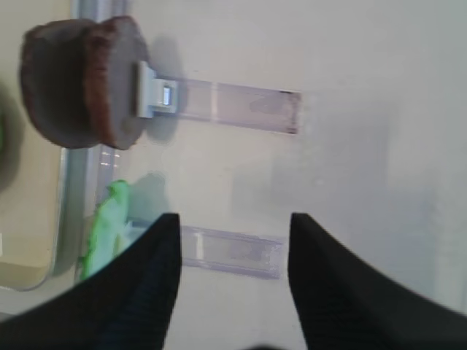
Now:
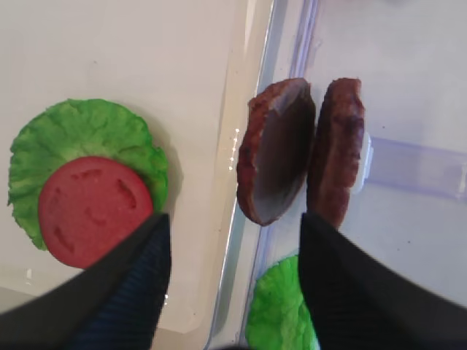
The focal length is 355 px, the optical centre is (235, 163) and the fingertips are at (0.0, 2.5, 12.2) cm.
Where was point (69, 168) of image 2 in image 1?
out of view
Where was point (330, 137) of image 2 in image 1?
[84, 56]
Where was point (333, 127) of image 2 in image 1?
[86, 48]
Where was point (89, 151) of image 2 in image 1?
out of view
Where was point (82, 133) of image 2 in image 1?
out of view
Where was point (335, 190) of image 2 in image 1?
[94, 102]
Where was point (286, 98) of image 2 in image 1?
[61, 32]
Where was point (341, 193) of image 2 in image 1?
[99, 104]
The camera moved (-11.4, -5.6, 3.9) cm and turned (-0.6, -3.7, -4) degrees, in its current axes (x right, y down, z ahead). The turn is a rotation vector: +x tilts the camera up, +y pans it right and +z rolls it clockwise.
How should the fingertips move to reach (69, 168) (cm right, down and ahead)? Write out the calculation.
Match in image 1: out of view, so can't triangulate
Depth: about 25.2 cm
Right of the camera = (x - centre x) * depth / focal length = (69 - 235) * 25.2 / 355 = -11.8 cm
Down from the camera = (y - centre y) * depth / focal length = (168 - 163) * 25.2 / 355 = 0.4 cm
From the fingertips = (right, down, depth) - fingertips = (-11.8, 0.4, 25.2) - (0.0, 2.5, 12.2) = (-11.8, -2.1, 13.0) cm
If I closed now, would that point be between the fingertips? no
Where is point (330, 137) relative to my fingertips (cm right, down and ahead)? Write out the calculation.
Match in image 1: (84, 56)
Lens distortion: small
Corrected for the turn = (84, 56) rotated by (0.6, 3.7, 4) degrees = (118, 45)
Disparity in x = 118 - 330 = -212 px
Pixels from centre = 118 - 235 = -117 px
Depth = (focal length * move right - pixels from centre * move ahead) / disparity = (355 * (-11.4) - (-117) * 3.9) / (-212) = (-4047 - (-456.3)) / (-212) = -3590.7 / (-212) = 16.9 cm
Right of the camera = (x - centre x) * depth / focal length = (330 - 235) * 16.9 / 355 = 4.5 cm
Down from the camera = (y - centre y) * depth / focal length = (137 - 163) * 16.9 / 355 = -1.2 cm
From the fingertips = (right, down, depth) - fingertips = (4.5, -1.2, 16.9) - (0.0, 2.5, 12.2) = (4.5, -3.7, 4.7) cm
If I closed now, would that point be between the fingertips? no
